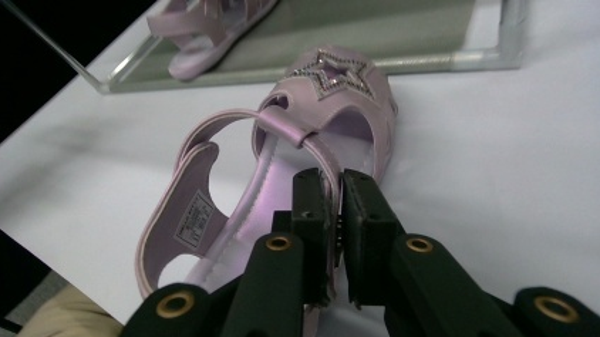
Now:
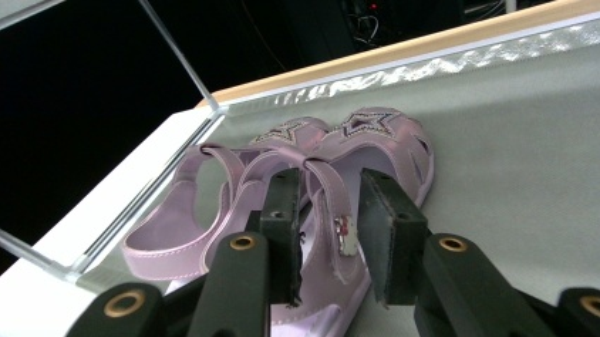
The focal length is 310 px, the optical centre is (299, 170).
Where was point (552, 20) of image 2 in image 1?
out of view
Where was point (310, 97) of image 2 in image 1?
out of view
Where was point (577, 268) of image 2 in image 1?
[366, 18]
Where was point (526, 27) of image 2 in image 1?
out of view
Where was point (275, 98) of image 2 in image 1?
out of view
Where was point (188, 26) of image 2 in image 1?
out of view
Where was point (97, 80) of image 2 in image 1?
out of view
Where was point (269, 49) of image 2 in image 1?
out of view
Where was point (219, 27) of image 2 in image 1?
out of view
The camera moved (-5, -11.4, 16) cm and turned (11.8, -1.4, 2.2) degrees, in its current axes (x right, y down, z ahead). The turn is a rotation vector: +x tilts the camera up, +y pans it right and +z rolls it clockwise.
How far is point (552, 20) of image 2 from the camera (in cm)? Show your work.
Same point in image 1: out of view, so can't triangulate
Depth by eye ≈ 23.9 cm
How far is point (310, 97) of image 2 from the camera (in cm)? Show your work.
Same point in image 1: out of view, so can't triangulate
Depth by eye ≈ 33.5 cm
